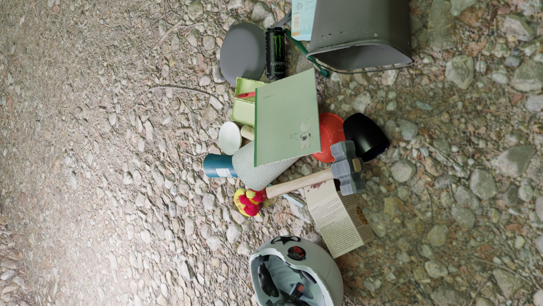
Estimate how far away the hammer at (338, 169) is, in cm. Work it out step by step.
Edge pixels: (265, 188), (364, 183)
Actual size parallel to the image plane ≈ 24.8 cm
Size in pixels = √((364 - 265)² + (188 - 183)²) = 99 px
Focal length ≈ 390 px
Distance = focal length · actual size / size in pixels = 390 · 24.8 / 99 = 97.7 cm
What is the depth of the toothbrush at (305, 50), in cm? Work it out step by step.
Edge pixels: (283, 29), (328, 77)
Actual size parallel to the image plane ≈ 17.4 cm
Size in pixels = √((328 - 283)² + (77 - 29)²) = 66 px
Distance = focal length · actual size / size in pixels = 390 · 17.4 / 66 = 102.8 cm
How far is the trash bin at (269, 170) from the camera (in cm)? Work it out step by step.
Edge pixels: (258, 190), (297, 157)
Actual size parallel to the image plane ≈ 14.0 cm
Size in pixels = √((297 - 258)² + (190 - 157)²) = 51 px
Distance = focal length · actual size / size in pixels = 390 · 14.0 / 51 = 107.1 cm
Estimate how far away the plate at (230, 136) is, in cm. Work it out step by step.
Edge pixels: (230, 121), (230, 155)
Actual size parallel to the image plane ≈ 10.7 cm
Size in pixels = 155 - 121 = 34 px
Distance = focal length · actual size / size in pixels = 390 · 10.7 / 34 = 122.7 cm
